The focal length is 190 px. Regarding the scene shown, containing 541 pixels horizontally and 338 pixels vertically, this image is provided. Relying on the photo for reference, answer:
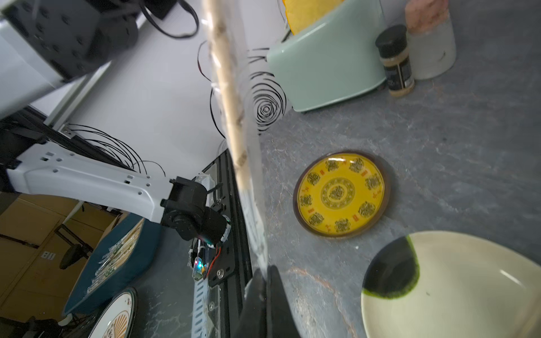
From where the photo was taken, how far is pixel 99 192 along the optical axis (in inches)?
11.55

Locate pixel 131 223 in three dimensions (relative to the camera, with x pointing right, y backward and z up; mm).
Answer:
(-502, -708, -195)

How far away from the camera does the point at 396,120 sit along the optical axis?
323mm

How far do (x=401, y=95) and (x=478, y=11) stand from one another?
20.3cm

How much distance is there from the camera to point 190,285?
401 mm

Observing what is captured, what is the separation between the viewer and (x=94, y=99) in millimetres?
516

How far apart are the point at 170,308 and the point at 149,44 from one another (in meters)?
0.580

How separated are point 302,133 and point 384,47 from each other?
8.51 inches

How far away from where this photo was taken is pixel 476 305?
0.166 meters

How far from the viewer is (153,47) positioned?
48.1cm

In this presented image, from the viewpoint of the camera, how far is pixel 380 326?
0.189 m

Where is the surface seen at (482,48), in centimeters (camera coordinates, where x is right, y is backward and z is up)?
(34.7, -30.0, 17.8)

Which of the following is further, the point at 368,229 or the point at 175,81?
the point at 175,81

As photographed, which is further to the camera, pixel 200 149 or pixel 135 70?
pixel 200 149

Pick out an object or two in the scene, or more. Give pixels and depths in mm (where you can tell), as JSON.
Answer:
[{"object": "yellow plate", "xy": [341, 193], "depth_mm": 305}, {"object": "packaging", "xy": [254, 188]}]

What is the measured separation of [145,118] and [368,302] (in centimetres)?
65.7

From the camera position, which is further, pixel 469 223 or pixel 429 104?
pixel 429 104

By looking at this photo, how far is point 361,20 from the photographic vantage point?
1.000 feet
